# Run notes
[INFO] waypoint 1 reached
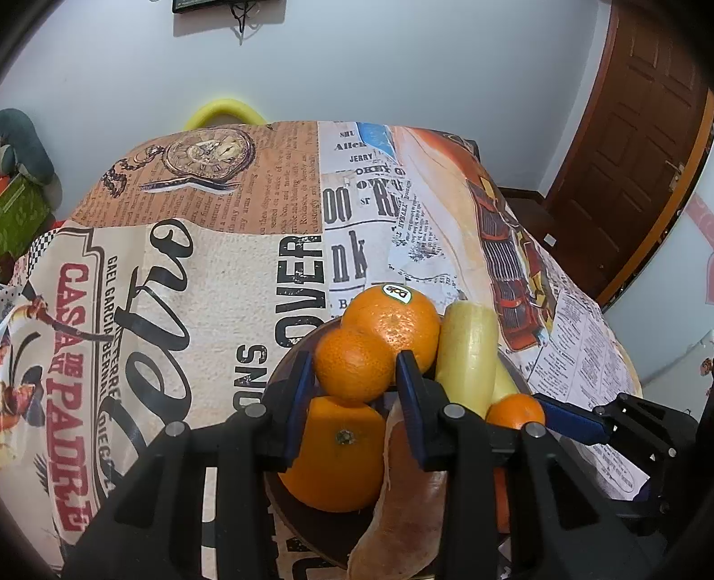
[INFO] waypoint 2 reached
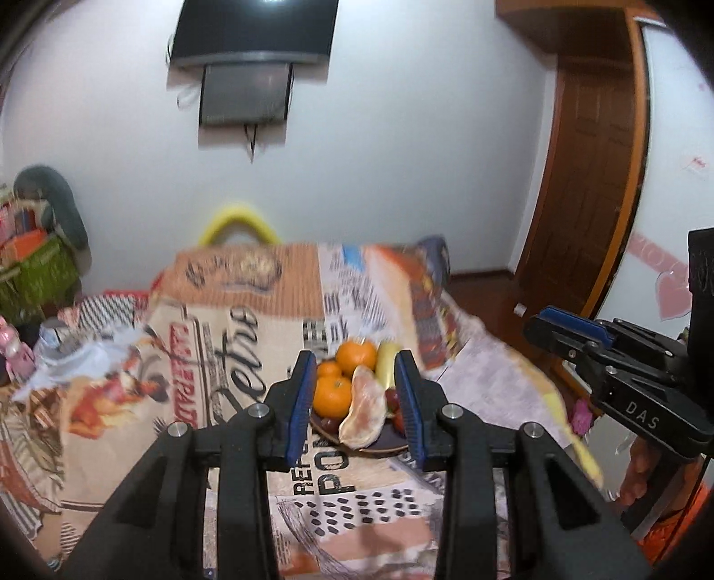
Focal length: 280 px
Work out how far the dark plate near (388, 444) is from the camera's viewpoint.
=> approx. 11.8 inches
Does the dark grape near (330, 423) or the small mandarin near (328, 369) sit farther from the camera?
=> the small mandarin
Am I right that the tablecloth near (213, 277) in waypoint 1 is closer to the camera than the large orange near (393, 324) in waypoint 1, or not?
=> no
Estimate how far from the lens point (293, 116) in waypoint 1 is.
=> approx. 36.9 inches
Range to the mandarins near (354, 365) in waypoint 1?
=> approx. 4.2 inches
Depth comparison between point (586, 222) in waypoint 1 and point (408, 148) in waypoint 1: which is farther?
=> point (586, 222) in waypoint 1
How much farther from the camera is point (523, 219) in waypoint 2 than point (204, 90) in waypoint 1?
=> 48.4 inches
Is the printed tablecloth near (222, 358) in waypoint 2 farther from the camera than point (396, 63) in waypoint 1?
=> no
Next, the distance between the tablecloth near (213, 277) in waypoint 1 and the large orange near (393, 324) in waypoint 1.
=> approx. 6.3 inches
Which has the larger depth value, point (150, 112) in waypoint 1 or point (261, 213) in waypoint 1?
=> point (150, 112) in waypoint 1
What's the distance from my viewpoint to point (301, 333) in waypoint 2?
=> approx. 19.1 inches
